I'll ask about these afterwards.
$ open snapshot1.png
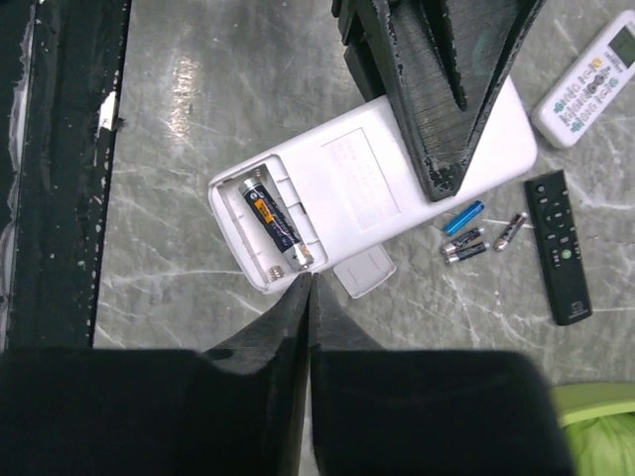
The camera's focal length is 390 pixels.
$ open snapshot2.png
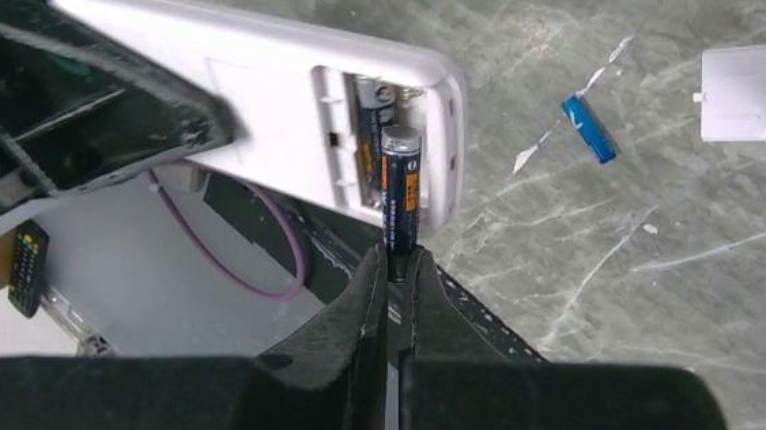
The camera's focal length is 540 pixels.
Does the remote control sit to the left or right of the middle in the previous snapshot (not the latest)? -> Right
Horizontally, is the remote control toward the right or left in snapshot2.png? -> Left
